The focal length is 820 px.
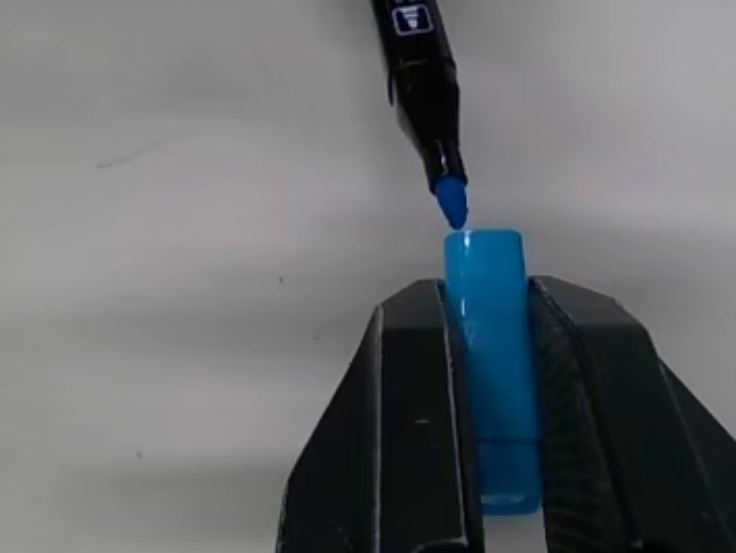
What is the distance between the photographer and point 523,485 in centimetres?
8.5

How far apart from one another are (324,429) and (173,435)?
0.304 feet

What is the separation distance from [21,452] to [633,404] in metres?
0.118

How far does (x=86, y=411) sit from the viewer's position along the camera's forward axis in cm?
15.4

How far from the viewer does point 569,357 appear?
7.7 centimetres

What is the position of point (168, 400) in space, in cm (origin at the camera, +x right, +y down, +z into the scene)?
(-3.8, 2.4, 15.8)

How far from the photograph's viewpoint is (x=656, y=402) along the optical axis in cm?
6.9

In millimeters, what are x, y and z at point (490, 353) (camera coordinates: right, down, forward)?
(14, 9, 92)

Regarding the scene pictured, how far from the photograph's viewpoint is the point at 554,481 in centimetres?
7.9

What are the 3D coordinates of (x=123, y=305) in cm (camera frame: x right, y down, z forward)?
(-4.9, 0.6, 16.4)

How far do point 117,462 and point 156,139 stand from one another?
0.072 meters

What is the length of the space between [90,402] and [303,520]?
0.103 metres

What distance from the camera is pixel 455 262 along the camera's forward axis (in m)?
0.099

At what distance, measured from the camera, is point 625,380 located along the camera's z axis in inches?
2.81

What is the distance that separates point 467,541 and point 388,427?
0.040 feet

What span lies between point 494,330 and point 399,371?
2.3 centimetres

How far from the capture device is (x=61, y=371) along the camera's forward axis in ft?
0.510

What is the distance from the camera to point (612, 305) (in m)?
0.086
